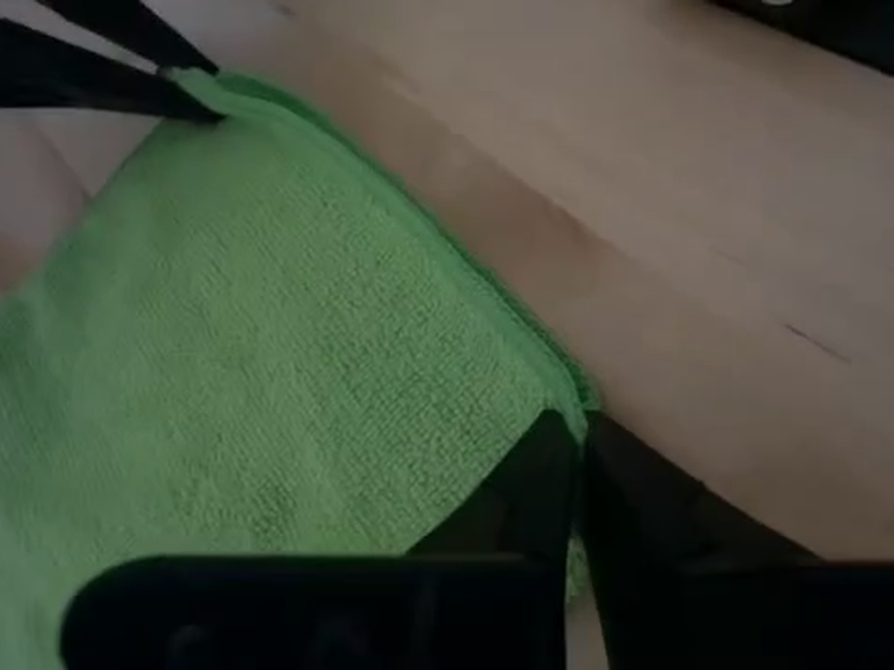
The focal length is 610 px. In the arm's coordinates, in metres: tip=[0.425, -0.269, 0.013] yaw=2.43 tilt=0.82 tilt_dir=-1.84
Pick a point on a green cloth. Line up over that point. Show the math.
Green cloth: pixel (256, 380)
Spot straight below the gripper: (609, 458)
Error right in the picture ≈ -0.099 m
Error up in the picture ≈ 0.029 m
Picture right, in the arm's axes = (cos(yaw), sin(yaw)) = (cos(2.43), sin(2.43)) = (-0.757, 0.653)
Picture up, in the arm's axes = (-sin(yaw), cos(yaw)) = (-0.653, -0.757)
Move = error right × picture right + error up × picture up = -0.099 × (-0.757, 0.653) + 0.029 × (-0.653, -0.757) = (0.056, -0.087) m
Target = tip + move = (0.425, -0.269) + (0.056, -0.087) = (0.481, -0.356) m
Distance to move = √(0.056² + (-0.087)²) = 0.103 m
Lined up before the move (within 0.02 m)? 0.103 ≥ 0.02, so no
